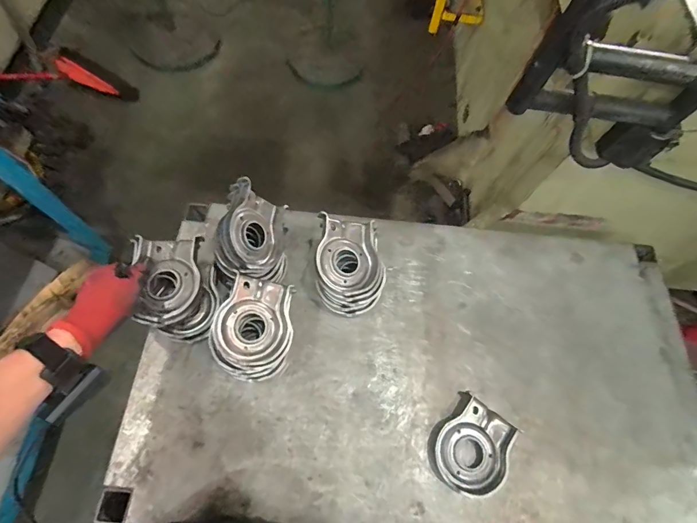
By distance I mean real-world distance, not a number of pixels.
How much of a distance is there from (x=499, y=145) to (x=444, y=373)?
80.0 centimetres

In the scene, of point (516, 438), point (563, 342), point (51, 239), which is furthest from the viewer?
point (51, 239)

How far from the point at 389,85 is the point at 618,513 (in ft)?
6.309

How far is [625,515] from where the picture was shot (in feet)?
1.682

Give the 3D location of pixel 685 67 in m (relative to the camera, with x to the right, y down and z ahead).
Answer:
(0.347, -0.200, 0.371)

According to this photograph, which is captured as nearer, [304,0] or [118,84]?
[118,84]

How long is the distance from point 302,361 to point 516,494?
370mm

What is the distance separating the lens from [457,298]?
0.645 metres

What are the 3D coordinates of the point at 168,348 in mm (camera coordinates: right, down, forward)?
(-282, 137, 564)

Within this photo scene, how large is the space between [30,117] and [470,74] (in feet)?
5.992

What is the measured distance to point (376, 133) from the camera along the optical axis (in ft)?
5.811

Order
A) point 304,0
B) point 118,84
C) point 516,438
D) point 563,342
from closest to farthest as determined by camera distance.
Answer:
1. point 516,438
2. point 563,342
3. point 118,84
4. point 304,0

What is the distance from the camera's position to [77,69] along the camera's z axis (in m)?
1.443

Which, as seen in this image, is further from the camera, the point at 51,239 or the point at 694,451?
the point at 51,239

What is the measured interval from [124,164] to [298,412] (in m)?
1.444

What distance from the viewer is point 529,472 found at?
0.543m

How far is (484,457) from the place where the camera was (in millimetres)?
519

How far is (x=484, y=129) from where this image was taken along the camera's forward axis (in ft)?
3.994

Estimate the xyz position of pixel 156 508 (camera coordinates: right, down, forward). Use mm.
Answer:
(-258, 333, 484)

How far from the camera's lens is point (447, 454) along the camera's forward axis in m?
0.526

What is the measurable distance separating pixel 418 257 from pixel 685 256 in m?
0.693

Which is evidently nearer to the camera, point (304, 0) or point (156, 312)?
point (156, 312)

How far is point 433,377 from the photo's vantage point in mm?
576
